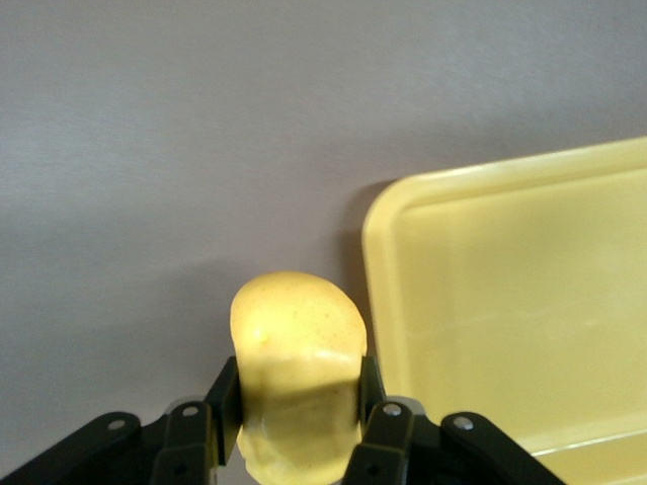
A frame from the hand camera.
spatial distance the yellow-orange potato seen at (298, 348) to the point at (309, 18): 17 centimeters
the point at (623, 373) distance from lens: 28 centimeters
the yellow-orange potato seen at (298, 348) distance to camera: 13 centimeters
